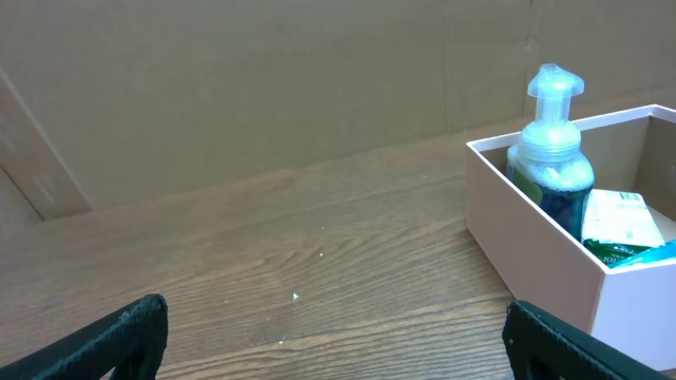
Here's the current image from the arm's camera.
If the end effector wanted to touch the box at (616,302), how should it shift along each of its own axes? 152 mm to the right, 64 mm down, 70 mm forward
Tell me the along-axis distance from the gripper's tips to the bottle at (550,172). roughly 171 mm
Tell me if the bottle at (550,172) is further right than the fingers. yep
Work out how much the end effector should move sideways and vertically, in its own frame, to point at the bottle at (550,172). 162 mm to the right, 30 mm down
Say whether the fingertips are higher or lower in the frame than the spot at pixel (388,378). higher
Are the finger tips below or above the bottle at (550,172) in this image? below
